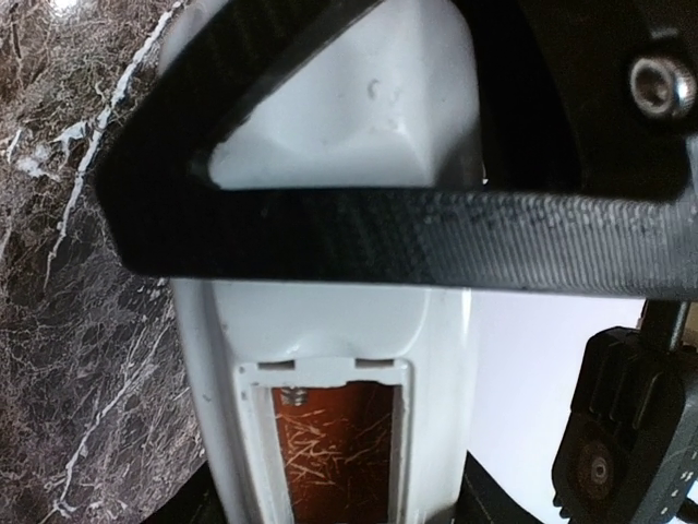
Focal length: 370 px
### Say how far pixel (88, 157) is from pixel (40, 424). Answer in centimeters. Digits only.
17.4

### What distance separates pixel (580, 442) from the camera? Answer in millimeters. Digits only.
73

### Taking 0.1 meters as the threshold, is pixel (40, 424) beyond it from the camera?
Yes

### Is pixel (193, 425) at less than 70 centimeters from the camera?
Yes

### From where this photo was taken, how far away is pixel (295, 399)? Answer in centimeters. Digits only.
6.3

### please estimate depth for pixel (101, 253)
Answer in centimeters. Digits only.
19.8

